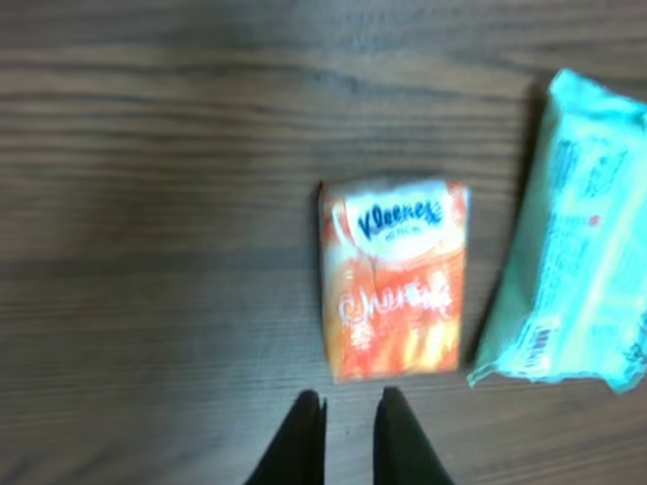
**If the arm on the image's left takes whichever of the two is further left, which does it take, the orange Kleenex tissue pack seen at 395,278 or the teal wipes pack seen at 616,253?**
the orange Kleenex tissue pack

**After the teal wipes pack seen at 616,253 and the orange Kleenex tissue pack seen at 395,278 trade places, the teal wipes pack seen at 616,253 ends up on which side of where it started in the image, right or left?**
left

